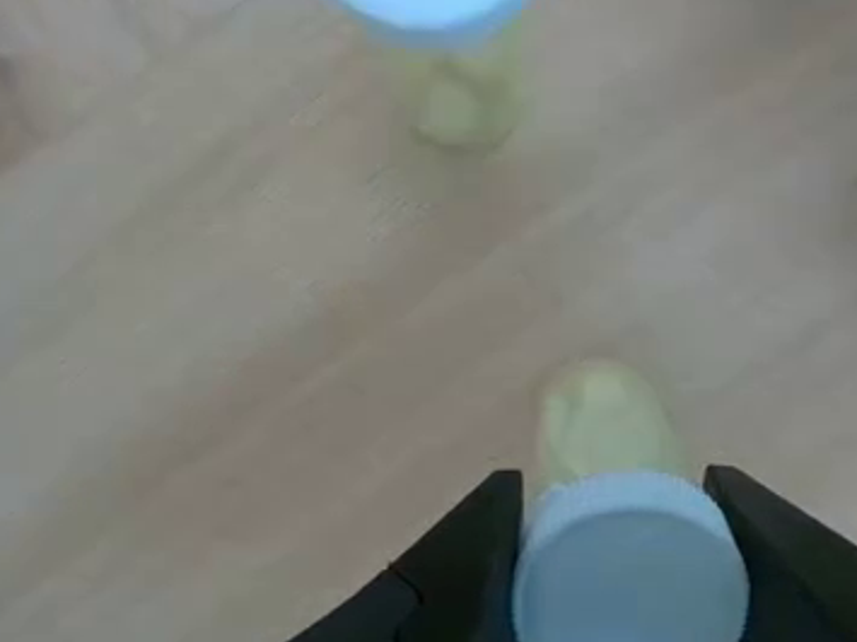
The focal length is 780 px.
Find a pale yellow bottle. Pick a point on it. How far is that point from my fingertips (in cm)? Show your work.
Where the fingertips would meet: pixel (606, 503), depth ~ 10.9 cm
Pale yellow bottle: pixel (611, 546), depth ~ 8.0 cm
Ahead = object depth - fingertip depth = 8.0 - 10.9 = -2.9 cm
Right of the fingertips ~ -0.2 cm
Down from the fingertips ~ 0.0 cm
Distance = sqrt(ahead**2 + right**2 + down**2) = sqrt((-2.9)**2 + (-0.2)**2 + 0.0**2) = 2.9 cm
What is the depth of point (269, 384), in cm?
14.4
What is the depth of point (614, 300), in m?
0.145
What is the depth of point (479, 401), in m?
0.145
